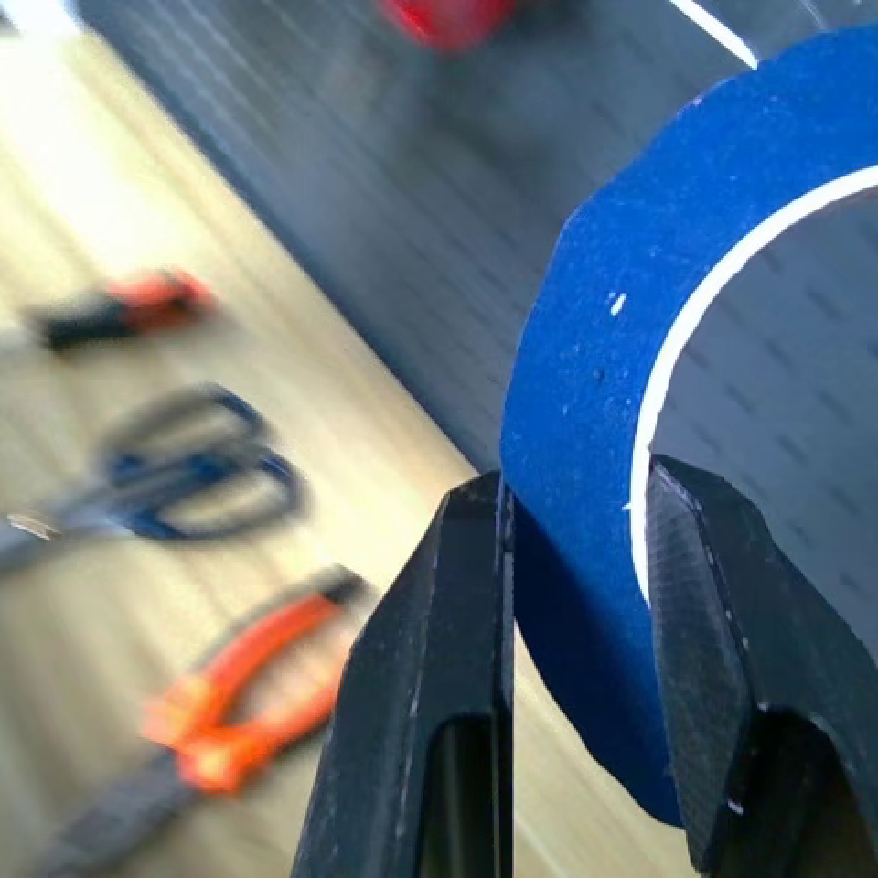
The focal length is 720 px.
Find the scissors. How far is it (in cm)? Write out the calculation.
Pixel: (205, 758)
Endpoints: (165, 694), (242, 785)
Span in pixels = √((242 - 165)² + (785 - 694)²) = 119 px
Real span ≈ 4.9 cm
Depth = focal length · real span / span in pixels = 720 · 4.9 / 119 = 29.6 cm
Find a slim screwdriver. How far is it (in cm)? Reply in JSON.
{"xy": [147, 302], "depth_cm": 39.1}
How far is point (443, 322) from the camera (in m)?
0.40
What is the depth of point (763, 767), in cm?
6.3
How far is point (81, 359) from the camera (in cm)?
37.2
